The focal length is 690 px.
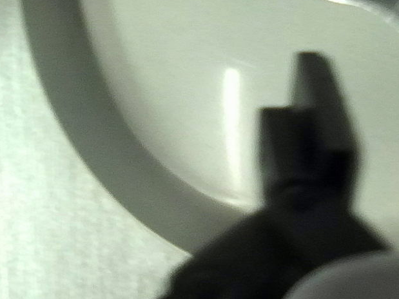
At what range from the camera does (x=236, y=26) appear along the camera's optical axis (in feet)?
0.88

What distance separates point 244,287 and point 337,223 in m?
0.02

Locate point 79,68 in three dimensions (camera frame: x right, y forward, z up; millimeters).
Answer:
(-54, 311, 37)

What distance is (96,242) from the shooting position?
1.133 ft

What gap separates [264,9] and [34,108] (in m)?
0.15

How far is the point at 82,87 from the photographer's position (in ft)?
1.02

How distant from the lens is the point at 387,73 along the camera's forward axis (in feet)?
0.77

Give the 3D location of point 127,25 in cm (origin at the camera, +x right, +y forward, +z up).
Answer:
(-3.2, 30.2, 5.5)

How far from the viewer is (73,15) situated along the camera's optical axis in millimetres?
312

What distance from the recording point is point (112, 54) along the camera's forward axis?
1.017ft

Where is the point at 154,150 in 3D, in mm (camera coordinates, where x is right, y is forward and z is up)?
(-20, 304, 0)

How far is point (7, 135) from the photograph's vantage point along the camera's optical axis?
14.71 inches

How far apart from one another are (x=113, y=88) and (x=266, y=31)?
0.08m

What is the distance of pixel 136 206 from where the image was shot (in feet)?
0.96

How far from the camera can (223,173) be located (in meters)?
0.29
